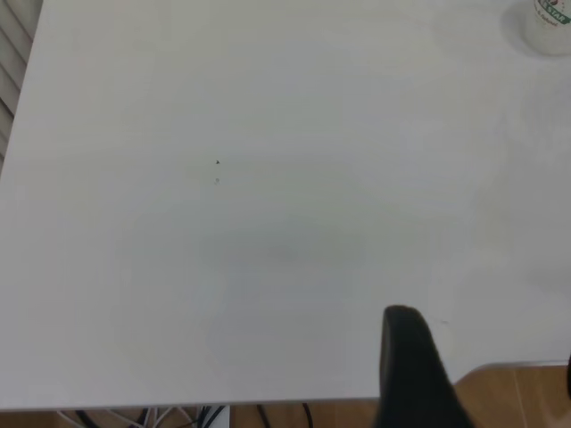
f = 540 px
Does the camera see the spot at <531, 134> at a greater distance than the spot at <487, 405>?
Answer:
no
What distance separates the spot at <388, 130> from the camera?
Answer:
57.4cm
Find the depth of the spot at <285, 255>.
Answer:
51.4cm
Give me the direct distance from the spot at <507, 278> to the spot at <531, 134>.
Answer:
16.6cm
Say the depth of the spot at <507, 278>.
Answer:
49.9cm
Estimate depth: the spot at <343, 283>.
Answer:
50.1cm
